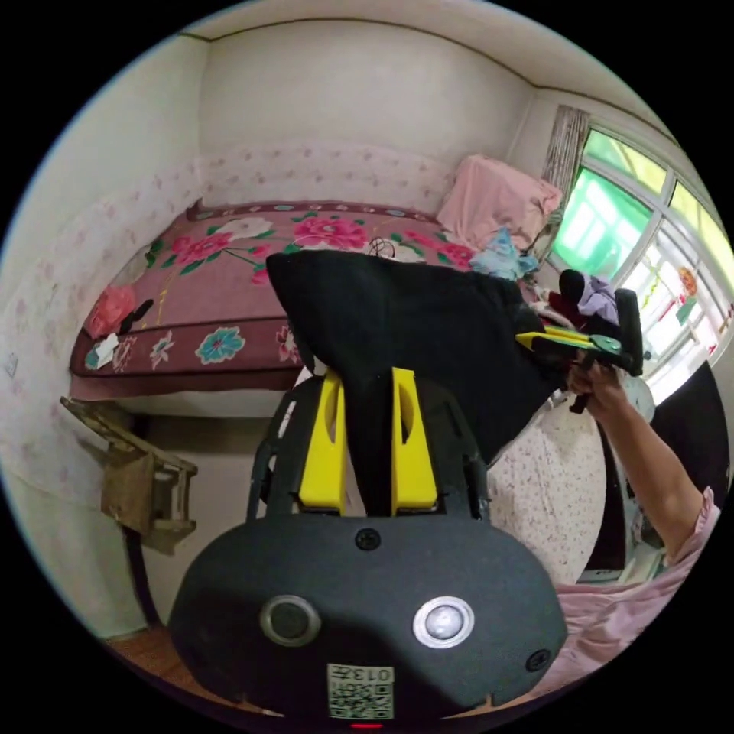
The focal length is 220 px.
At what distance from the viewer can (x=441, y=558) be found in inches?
1.61

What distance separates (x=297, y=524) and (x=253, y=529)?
1.3 cm

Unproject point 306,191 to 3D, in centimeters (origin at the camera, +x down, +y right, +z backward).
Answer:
(-144.7, -50.5, -131.0)

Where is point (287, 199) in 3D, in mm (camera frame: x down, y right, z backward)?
(-1390, -659, -1312)

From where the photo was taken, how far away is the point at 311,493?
63 mm

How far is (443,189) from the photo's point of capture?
57.53 inches

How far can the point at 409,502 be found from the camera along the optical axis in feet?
0.203

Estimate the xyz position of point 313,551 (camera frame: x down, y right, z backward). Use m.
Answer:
(0.045, -0.015, -0.043)

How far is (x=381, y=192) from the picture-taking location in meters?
1.448

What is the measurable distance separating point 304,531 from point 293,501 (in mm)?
15

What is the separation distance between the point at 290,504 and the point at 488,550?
6.1 cm

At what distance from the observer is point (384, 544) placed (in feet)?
0.148

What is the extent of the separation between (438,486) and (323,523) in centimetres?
4.0

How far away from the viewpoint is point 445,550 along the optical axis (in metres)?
0.042

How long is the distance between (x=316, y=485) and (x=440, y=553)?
1.71 inches

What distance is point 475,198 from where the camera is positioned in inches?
48.26

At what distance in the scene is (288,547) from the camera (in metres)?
0.043
